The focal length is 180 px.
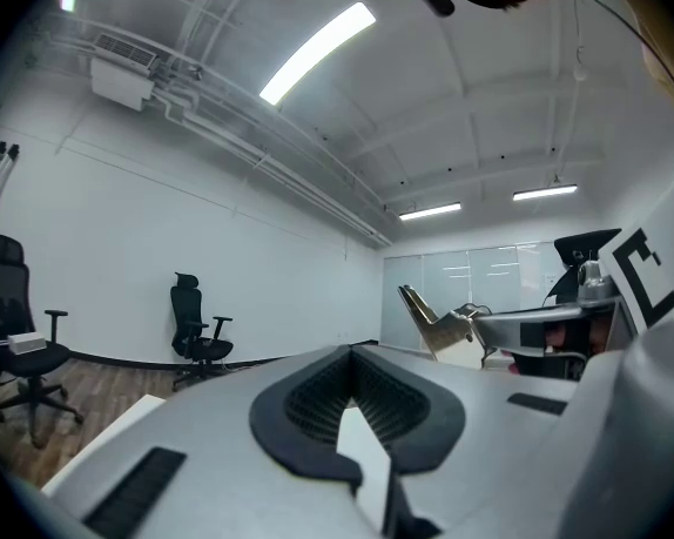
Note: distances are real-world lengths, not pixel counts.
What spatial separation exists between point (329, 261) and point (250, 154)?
7.373 feet

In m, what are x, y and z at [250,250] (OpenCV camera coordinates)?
(-1.205, -0.256, 2.350)

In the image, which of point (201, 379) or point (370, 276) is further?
point (370, 276)

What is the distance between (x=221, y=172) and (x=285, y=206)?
3.620 feet

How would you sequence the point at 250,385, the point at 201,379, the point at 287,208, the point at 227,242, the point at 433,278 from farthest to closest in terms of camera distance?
1. the point at 433,278
2. the point at 287,208
3. the point at 227,242
4. the point at 201,379
5. the point at 250,385

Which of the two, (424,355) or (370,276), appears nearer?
(424,355)

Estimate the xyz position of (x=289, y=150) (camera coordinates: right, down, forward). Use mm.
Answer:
(-797, -1917, 2510)

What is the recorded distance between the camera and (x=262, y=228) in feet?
8.144

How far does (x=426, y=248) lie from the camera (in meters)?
3.924

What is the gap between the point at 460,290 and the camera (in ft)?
10.697

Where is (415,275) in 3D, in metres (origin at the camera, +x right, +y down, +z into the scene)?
(1.875, 0.150, 4.016)

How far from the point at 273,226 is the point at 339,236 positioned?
5.001ft

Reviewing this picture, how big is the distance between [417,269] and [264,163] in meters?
3.756

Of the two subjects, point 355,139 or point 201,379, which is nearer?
point 201,379

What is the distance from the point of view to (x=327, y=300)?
338.9 cm

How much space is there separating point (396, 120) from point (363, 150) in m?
0.730

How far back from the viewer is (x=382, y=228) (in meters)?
4.546

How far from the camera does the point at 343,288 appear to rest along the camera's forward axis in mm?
3744

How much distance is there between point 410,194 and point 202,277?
390.5cm

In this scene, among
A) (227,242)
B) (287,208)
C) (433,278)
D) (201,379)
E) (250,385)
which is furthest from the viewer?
(433,278)

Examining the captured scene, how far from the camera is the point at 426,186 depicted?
311.2 centimetres

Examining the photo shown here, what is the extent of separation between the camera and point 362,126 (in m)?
2.260

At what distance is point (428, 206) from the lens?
392.3cm
